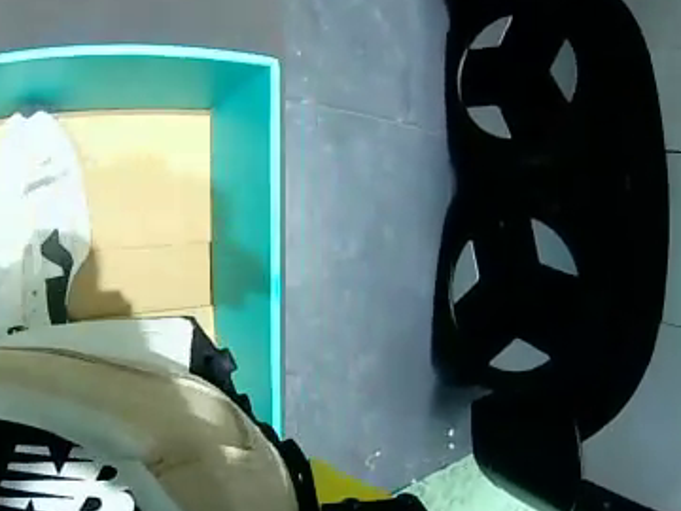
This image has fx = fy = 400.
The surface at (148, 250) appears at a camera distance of 36.8 cm.
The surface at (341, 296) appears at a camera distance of 144.4 cm.
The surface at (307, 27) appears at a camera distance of 132.2 cm.
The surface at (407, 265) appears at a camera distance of 162.5 cm.
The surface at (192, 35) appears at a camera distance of 38.5 cm.
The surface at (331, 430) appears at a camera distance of 146.0 cm.
